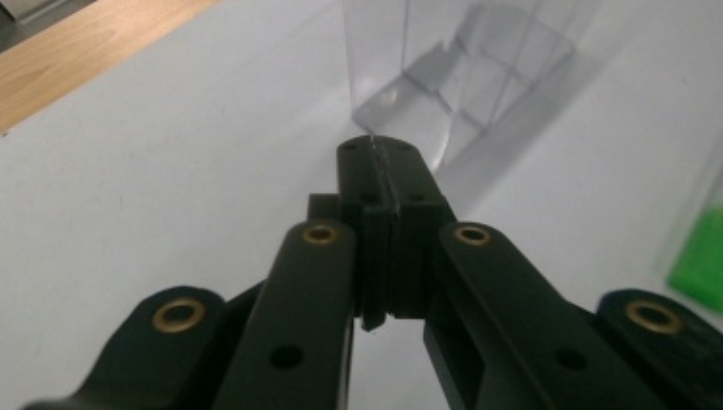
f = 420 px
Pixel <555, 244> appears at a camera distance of 0.189 meters.
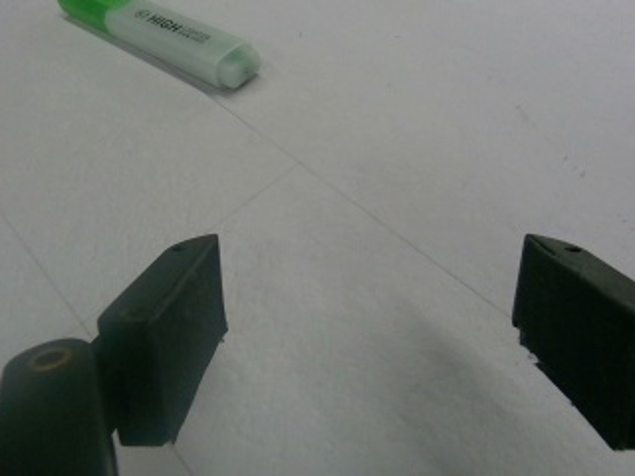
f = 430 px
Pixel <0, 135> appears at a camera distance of 0.182 meters.
